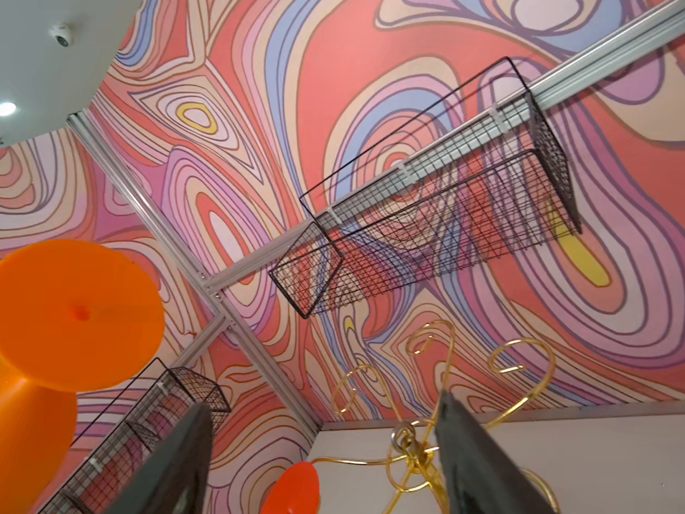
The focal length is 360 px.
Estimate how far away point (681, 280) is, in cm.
46.2
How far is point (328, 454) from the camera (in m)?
0.872
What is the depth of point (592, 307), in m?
0.530
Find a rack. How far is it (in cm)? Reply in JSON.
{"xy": [474, 199], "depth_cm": 54.7}
